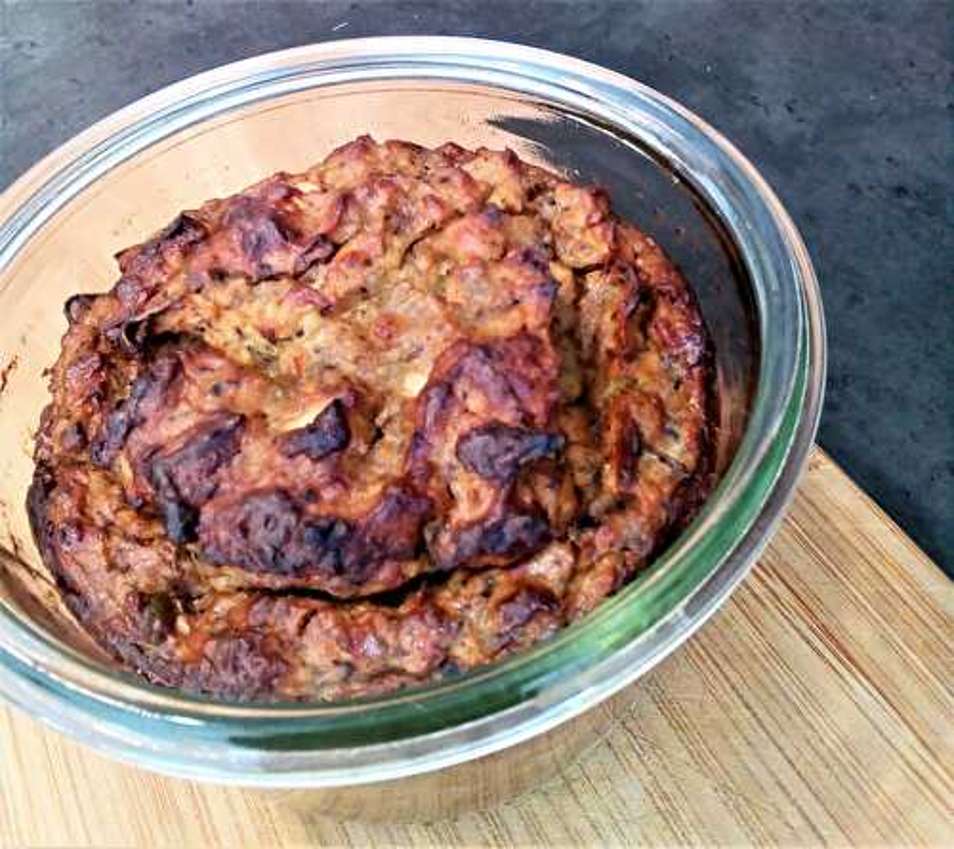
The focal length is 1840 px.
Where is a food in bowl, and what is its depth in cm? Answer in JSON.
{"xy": [373, 424], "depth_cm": 24.3}
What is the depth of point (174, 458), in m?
0.243
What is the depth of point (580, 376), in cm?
24.8
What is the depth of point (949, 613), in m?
0.295
